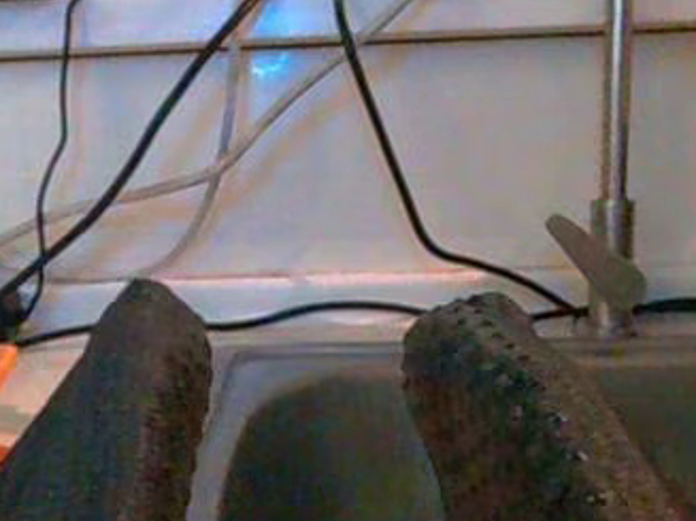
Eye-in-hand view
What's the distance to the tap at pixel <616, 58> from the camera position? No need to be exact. ~53 cm
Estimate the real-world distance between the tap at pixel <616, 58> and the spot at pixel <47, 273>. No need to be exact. ~40 cm
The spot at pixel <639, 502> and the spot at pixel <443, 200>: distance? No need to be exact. ~53 cm
